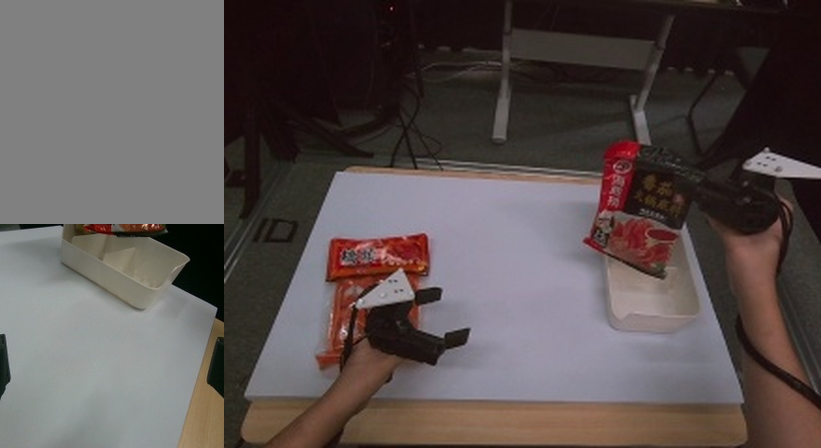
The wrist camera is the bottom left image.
depth check: the bin @ 125,266 vs the surface at 75,270, which is farther
=> The bin @ 125,266.
The surface at 75,270 and the bin @ 125,266: distance? Roughly is fine.
=> About 13 centimeters.
Looking at this photo, is the surface at 36,301 farther from the camera than the surface at 57,420? True or false?
=> True.
From the viewpoint of this shot, is the surface at 147,247 under 100 centimeters away? True or false?
=> True.
Is the camera closer to the surface at 68,377 than to the surface at 178,323? True or false?
=> True.
I want to know how far the surface at 30,340 is from the surface at 57,420. Roughly is fine.
=> About 11 centimeters.
